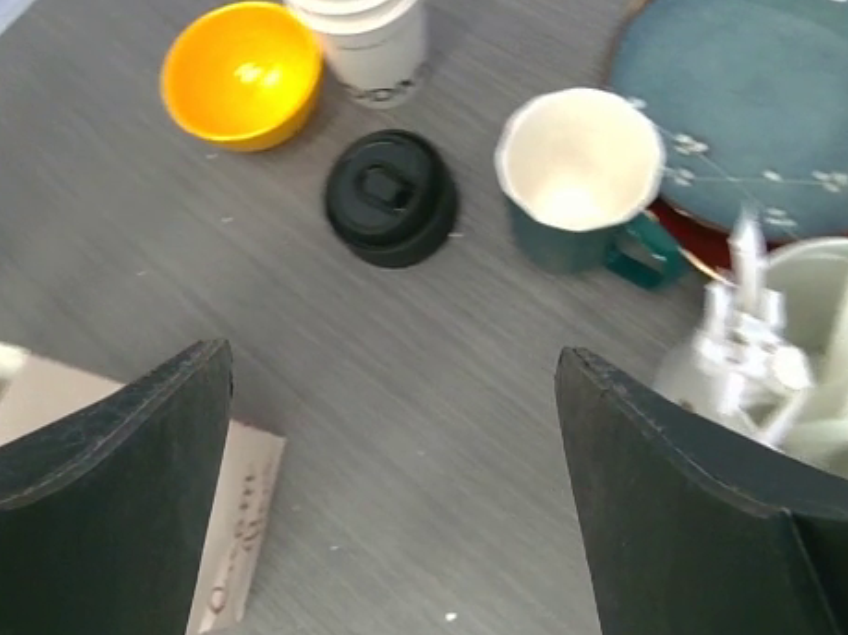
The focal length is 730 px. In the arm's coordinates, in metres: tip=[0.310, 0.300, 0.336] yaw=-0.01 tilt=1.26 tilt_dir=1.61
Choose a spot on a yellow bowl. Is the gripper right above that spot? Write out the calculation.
Yellow bowl: pixel (242, 69)
Going straight down, the gripper lands at: (475, 500)
Error right in the image ~ -0.160 m
Error up in the image ~ 0.304 m
Image right, in the arm's axes = (cos(yaw), sin(yaw)) = (cos(-0.01), sin(-0.01)) = (1.000, -0.010)
Image up, in the arm's axes = (-sin(yaw), cos(yaw)) = (0.010, 1.000)
Move = error right * image right + error up * image up = -0.160 * (1.000, -0.010) + 0.304 * (0.010, 1.000) = (-0.157, 0.306) m
New position = tip + move = (0.310, 0.300) + (-0.157, 0.306) = (0.153, 0.606) m
Length of the move = sqrt((-0.157)**2 + 0.306**2) = 0.344 m
Lined up (within 0.02 m)? 0.344 >= 0.02, so no
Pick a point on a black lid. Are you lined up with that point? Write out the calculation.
Black lid: pixel (390, 196)
Going straight down, the gripper lands at: (475, 500)
Error right in the image ~ -0.046 m
Error up in the image ~ 0.185 m
Image right, in the arm's axes = (cos(yaw), sin(yaw)) = (cos(-0.01), sin(-0.01)) = (1.000, -0.010)
Image up, in the arm's axes = (-sin(yaw), cos(yaw)) = (0.010, 1.000)
Move = error right * image right + error up * image up = -0.046 * (1.000, -0.010) + 0.185 * (0.010, 1.000) = (-0.044, 0.185) m
New position = tip + move = (0.310, 0.300) + (-0.044, 0.185) = (0.266, 0.485) m
Length of the move = sqrt((-0.044)**2 + 0.185**2) = 0.190 m
Lined up (within 0.02 m)? 0.190 >= 0.02, so no
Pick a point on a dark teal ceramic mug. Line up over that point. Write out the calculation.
Dark teal ceramic mug: pixel (579, 155)
Going straight down, the gripper lands at: (475, 500)
Error right in the image ~ 0.071 m
Error up in the image ~ 0.191 m
Image right, in the arm's axes = (cos(yaw), sin(yaw)) = (cos(-0.01), sin(-0.01)) = (1.000, -0.010)
Image up, in the arm's axes = (-sin(yaw), cos(yaw)) = (0.010, 1.000)
Move = error right * image right + error up * image up = 0.071 * (1.000, -0.010) + 0.191 * (0.010, 1.000) = (0.073, 0.190) m
New position = tip + move = (0.310, 0.300) + (0.073, 0.190) = (0.383, 0.490) m
Length of the move = sqrt(0.073**2 + 0.190**2) = 0.204 m
Lined up already (within 0.02 m)? 0.204 >= 0.02, so no
